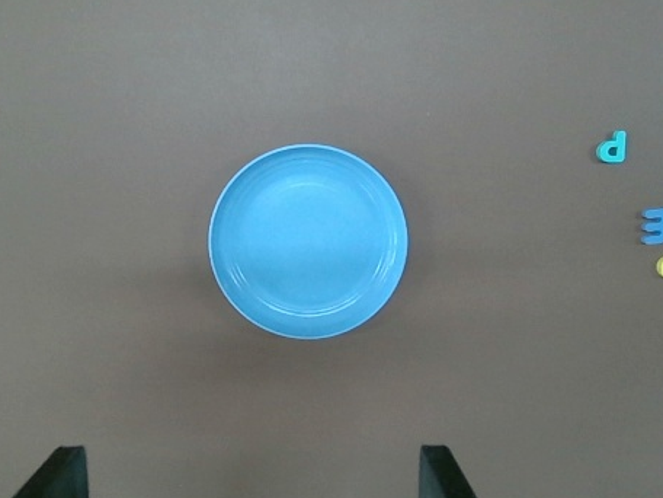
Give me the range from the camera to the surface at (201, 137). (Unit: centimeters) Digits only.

56.0

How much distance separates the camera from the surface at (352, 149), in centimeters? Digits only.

57.2

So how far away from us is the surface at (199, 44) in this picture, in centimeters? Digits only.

54.2

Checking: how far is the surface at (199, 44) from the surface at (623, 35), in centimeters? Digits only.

41.4

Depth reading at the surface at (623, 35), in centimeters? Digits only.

56.7

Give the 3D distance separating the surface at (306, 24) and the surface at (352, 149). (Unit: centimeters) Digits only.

12.9

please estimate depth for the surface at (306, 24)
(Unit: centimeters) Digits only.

54.5

